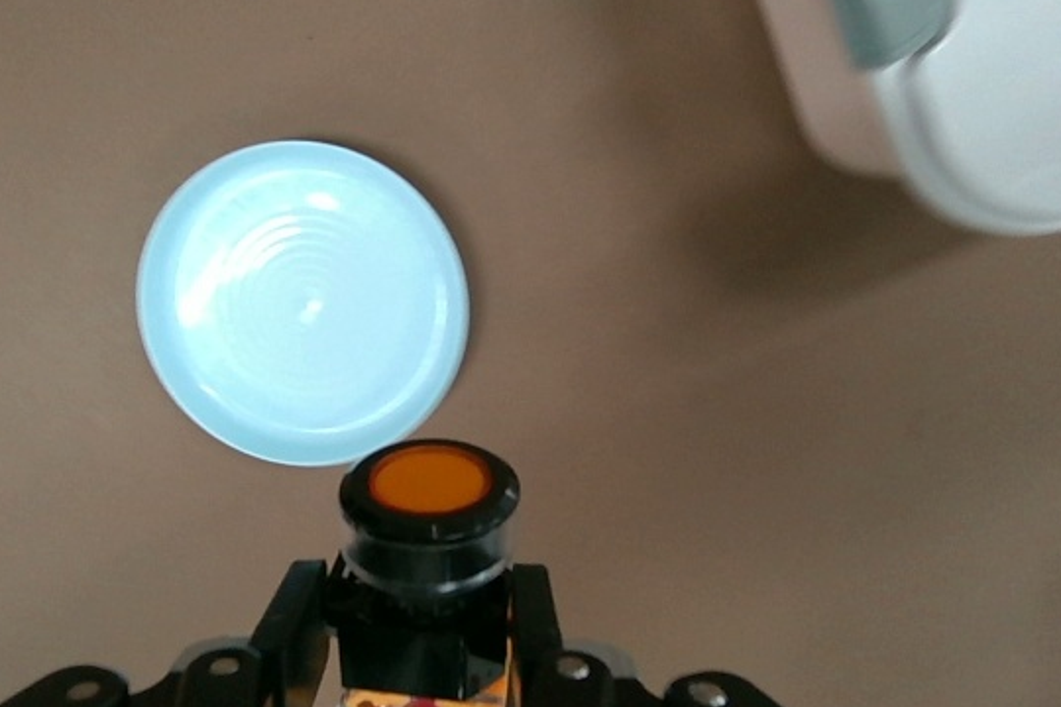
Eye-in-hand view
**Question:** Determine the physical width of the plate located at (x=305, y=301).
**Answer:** about 18.8 centimetres

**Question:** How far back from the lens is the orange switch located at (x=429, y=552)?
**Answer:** about 13.3 centimetres

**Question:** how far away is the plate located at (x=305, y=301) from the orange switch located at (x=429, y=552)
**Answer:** about 32.2 centimetres

